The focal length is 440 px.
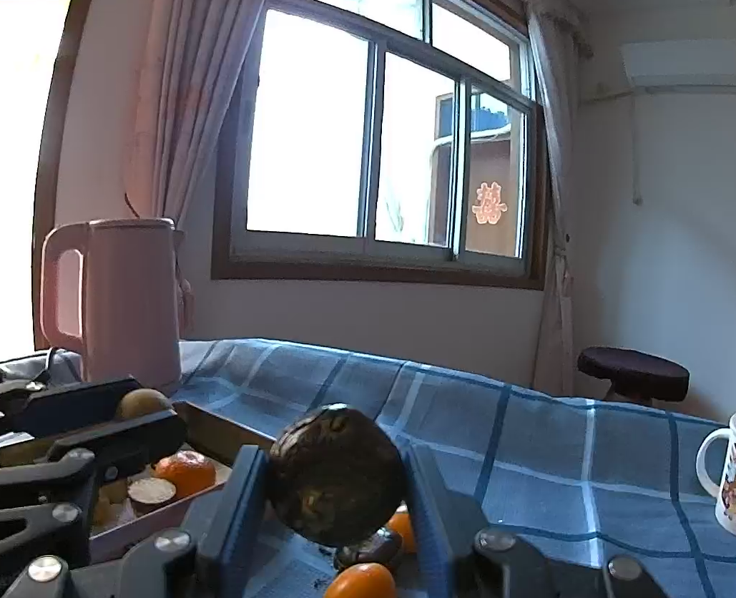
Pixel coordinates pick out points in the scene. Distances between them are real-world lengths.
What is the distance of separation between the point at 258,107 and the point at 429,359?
1250mm

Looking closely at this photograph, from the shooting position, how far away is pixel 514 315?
2.288m

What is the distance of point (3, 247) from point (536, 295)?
248.7 cm

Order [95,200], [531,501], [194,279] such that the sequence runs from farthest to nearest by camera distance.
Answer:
[194,279], [95,200], [531,501]

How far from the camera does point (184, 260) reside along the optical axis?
1216 millimetres

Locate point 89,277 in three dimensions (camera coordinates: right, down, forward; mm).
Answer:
(-342, -35, 465)

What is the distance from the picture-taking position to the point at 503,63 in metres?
2.289

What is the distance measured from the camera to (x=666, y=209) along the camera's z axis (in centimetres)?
205.0

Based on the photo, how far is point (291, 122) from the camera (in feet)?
4.844

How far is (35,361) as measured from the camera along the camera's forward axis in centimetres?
48.5

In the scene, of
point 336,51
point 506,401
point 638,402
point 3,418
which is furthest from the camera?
point 638,402

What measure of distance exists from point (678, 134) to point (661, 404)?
4.959 feet

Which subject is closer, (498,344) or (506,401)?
(506,401)

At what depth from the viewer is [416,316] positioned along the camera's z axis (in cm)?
183.4

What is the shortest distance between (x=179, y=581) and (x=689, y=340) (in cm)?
262.4

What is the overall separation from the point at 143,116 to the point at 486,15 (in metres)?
1.941

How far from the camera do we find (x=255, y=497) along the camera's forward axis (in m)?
0.097

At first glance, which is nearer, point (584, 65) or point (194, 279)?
point (194, 279)

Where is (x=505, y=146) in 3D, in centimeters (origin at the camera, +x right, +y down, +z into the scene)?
(78.3, -87.1, 230.2)

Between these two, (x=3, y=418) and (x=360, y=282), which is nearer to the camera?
(x=3, y=418)

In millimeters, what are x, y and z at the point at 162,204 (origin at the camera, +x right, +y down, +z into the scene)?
(-545, -267, 1068)

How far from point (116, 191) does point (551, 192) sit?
2.208m

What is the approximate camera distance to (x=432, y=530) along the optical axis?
0.263 ft
